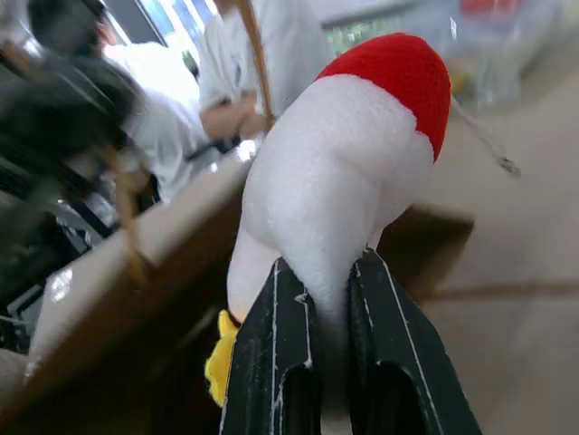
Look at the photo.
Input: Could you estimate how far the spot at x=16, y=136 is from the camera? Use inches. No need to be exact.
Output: Close to 5 in.
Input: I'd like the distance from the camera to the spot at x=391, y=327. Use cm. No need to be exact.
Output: That's 6 cm.
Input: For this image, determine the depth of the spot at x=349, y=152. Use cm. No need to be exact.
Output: Around 8 cm.
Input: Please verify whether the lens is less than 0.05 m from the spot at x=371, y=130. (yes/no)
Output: no
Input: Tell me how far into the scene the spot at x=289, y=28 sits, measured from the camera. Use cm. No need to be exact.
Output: Looks like 85 cm.
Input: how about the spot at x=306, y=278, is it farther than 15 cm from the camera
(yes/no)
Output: no
